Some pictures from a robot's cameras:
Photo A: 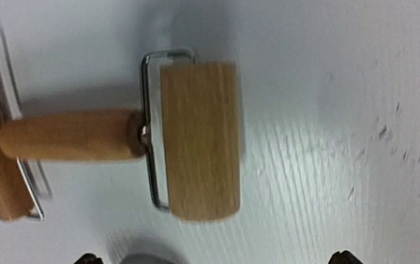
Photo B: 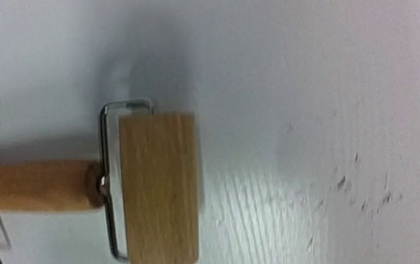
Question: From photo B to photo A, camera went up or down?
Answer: down

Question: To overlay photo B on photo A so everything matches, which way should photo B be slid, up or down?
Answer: up

